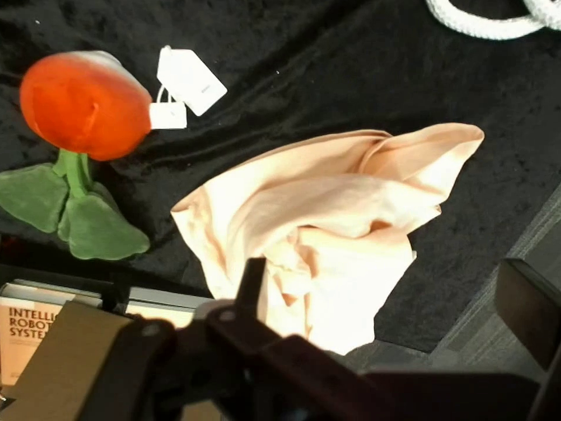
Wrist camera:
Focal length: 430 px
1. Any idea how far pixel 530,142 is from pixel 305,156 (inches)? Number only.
8.0
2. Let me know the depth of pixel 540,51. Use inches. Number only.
13.2
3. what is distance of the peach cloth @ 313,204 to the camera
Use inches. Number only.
13.3
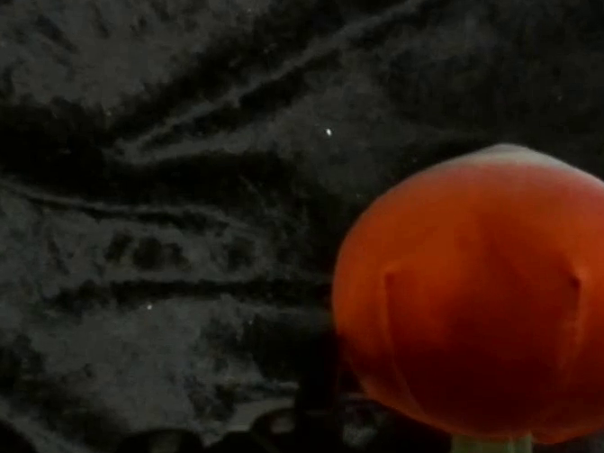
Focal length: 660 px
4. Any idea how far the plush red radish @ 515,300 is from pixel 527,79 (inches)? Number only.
3.1
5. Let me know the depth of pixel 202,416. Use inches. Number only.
9.1
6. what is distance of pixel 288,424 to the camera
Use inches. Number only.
4.5
